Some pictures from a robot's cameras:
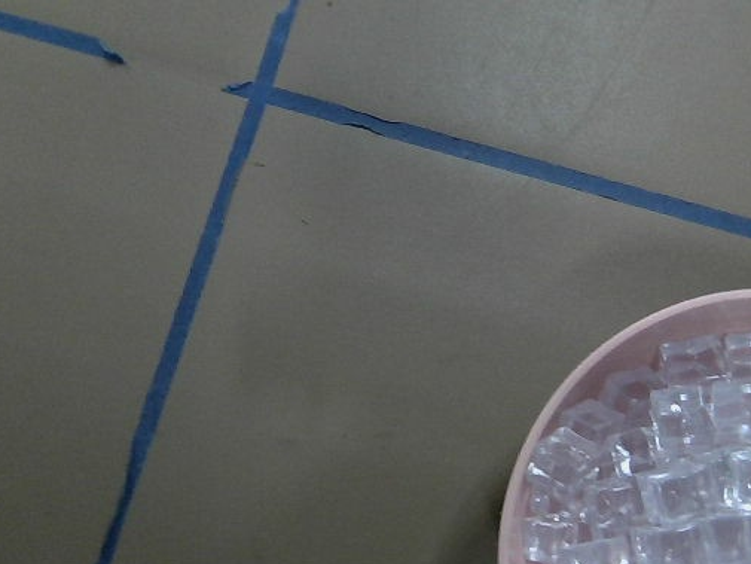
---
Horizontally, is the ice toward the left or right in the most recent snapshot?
Right

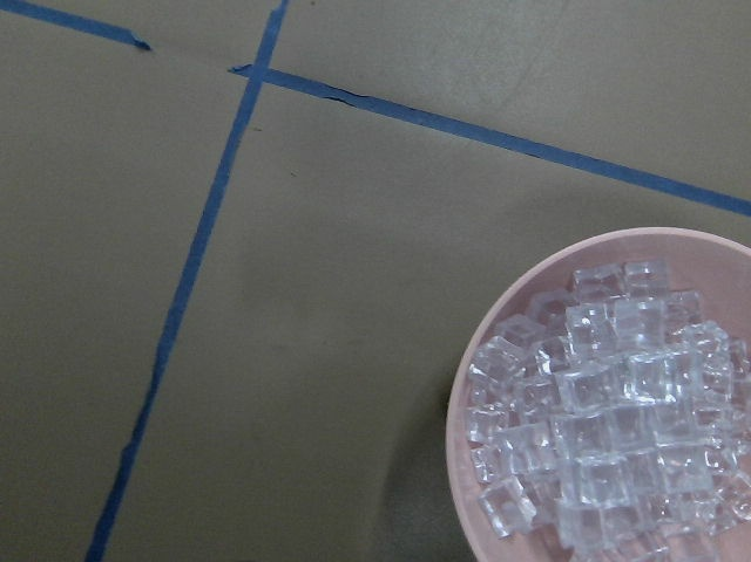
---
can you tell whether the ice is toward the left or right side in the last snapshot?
Right

